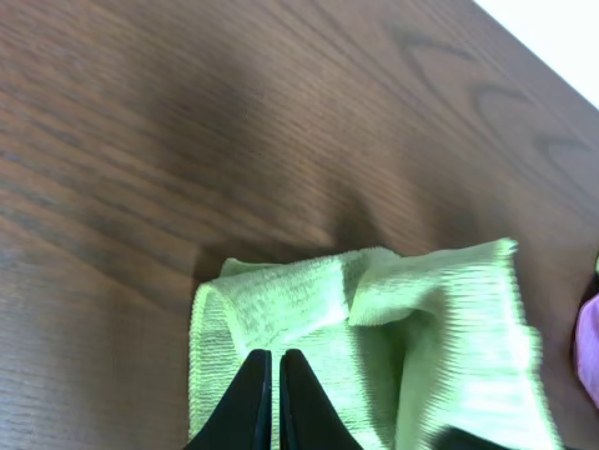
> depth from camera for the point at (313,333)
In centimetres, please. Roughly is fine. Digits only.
20
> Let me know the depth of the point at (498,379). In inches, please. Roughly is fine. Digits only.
6
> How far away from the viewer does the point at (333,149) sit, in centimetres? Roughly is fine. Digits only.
27
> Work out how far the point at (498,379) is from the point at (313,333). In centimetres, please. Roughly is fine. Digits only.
8
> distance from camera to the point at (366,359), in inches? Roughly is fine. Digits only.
9
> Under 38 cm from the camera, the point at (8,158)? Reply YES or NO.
YES
